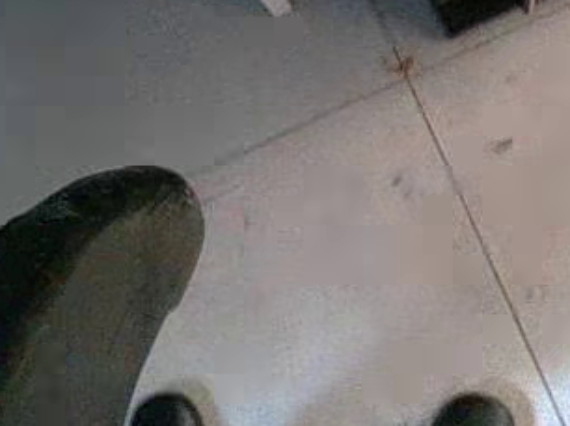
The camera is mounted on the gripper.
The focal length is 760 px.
Input: What depth would a depth sensor at the camera report for point column 41, row 255 in cm? Tell me briefly.
Output: Maybe 7.5 cm.
Input: Tell me how far into the scene point column 455, row 382 sits, measured from the camera. (in cm) Answer in a sentence.
Output: Point column 455, row 382 sits about 60.8 cm away.
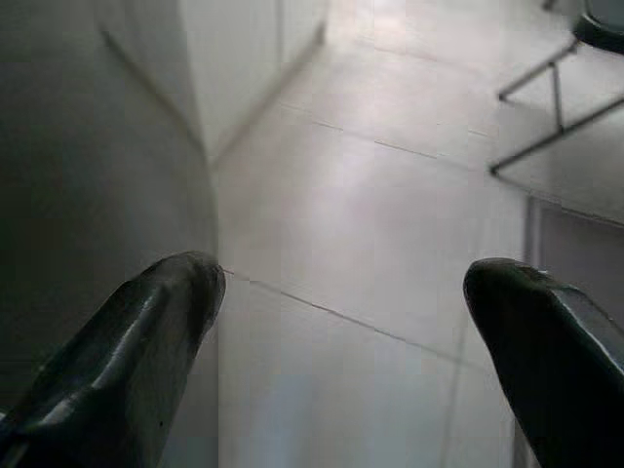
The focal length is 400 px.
Input: What depth would a depth sensor at the camera report for point column 524, row 367 in cm? Tell me briefly.
Output: Maybe 7.8 cm.
Input: Tell me how far into the scene point column 128, row 300 sits, measured from the camera. (in cm) Answer in a sentence.
Output: Point column 128, row 300 sits about 6.9 cm away.
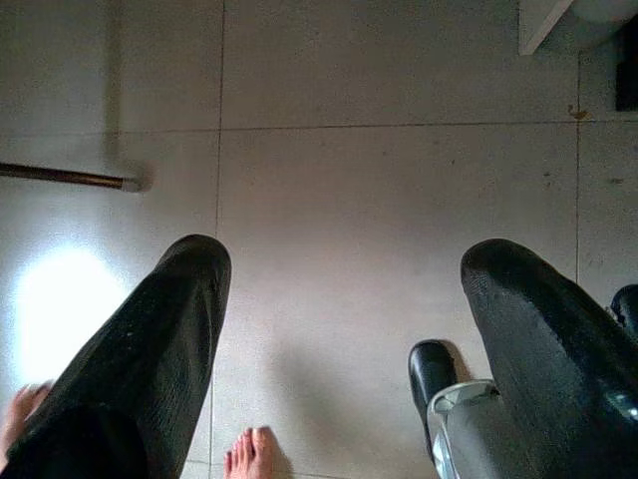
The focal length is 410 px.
Input: What depth would a depth sensor at the camera report for point column 125, row 78 in cm? Tell me briefly.
Output: Maybe 71.1 cm.
Input: Tell me how far into the scene point column 228, row 176 sits, measured from the camera. (in cm) Answer in a sentence.
Output: Point column 228, row 176 sits about 67.0 cm away.
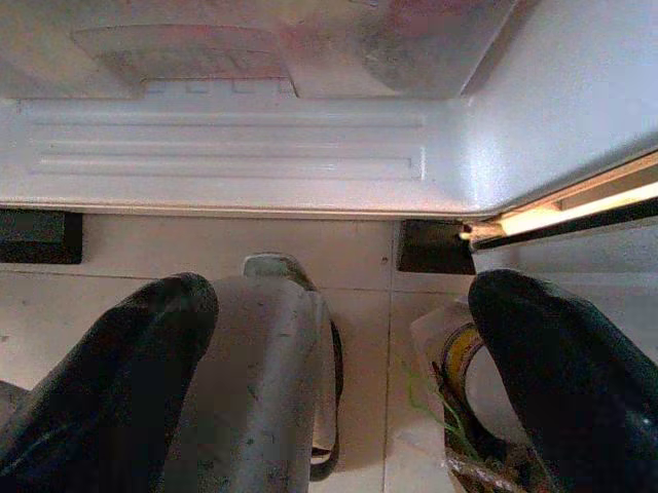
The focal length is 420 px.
Input: What depth would a depth sensor at the camera report for point column 173, row 205 in cm? Tell me briefly.
Output: Maybe 43.8 cm.
Input: Tell me how far into the scene point column 49, row 241 sits, measured from the camera. (in cm) Answer in a sentence.
Output: Point column 49, row 241 sits about 52.2 cm away.
